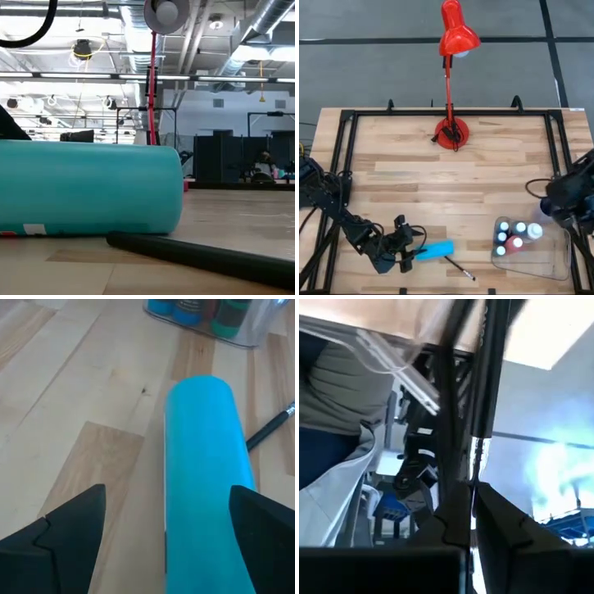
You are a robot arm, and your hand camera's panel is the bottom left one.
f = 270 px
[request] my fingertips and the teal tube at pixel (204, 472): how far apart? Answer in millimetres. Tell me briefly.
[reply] Close to 32 millimeters.
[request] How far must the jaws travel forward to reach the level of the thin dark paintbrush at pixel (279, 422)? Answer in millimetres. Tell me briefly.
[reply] Looks like 122 millimeters.
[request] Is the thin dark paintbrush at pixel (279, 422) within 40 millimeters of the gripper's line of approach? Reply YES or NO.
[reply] NO
